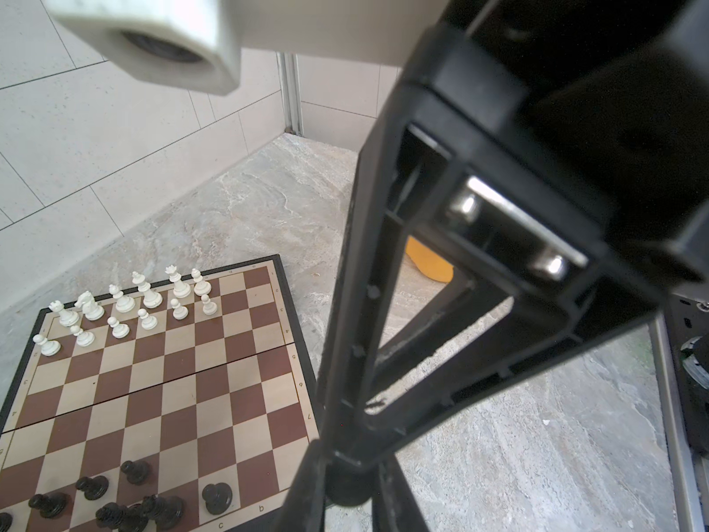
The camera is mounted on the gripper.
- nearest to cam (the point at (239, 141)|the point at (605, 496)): The point at (605, 496)
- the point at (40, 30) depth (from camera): 34.9 cm
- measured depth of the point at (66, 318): 32.7 cm
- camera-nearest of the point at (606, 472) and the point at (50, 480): The point at (50, 480)
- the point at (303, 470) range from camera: 7.3 cm
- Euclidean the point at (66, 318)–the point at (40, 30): 31.6 cm
